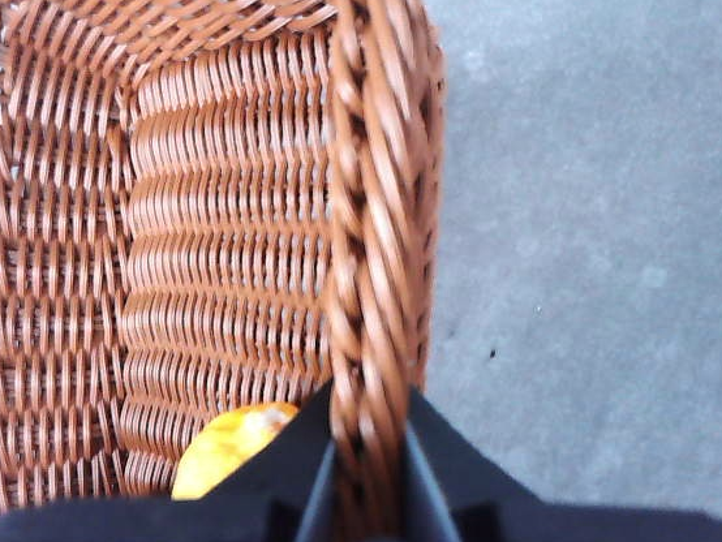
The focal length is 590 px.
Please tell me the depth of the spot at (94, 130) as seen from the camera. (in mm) 248
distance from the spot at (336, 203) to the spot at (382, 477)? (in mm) 48
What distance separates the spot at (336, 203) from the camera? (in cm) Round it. 10
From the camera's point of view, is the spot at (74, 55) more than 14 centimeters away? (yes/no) yes
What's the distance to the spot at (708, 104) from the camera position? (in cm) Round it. 29
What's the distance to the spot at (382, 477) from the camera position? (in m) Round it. 0.10
